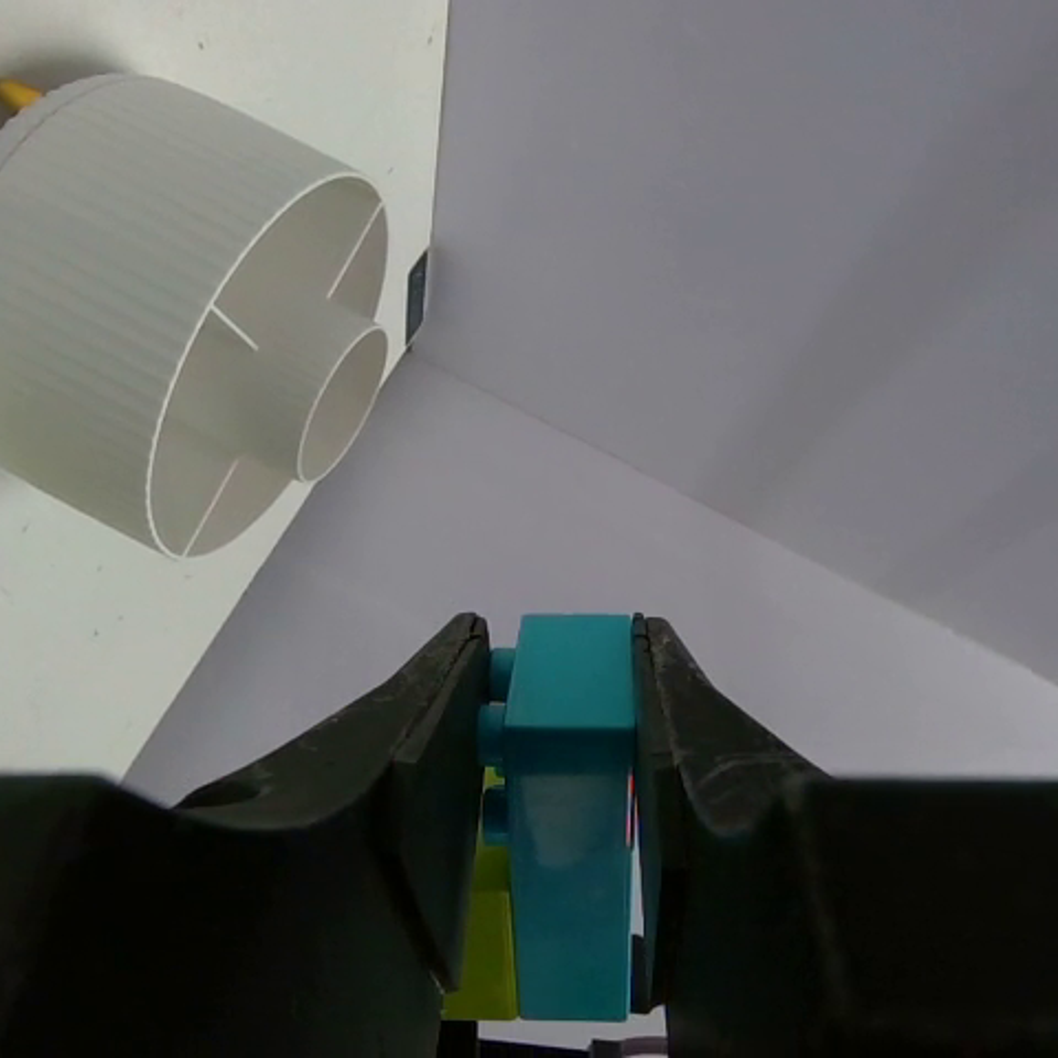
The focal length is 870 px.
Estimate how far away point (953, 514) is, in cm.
75.1
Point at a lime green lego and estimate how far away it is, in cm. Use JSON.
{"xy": [483, 997], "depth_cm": 14.7}
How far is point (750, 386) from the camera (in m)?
0.716
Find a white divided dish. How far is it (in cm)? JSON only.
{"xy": [150, 292], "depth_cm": 23.0}
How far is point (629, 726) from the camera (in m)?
0.122
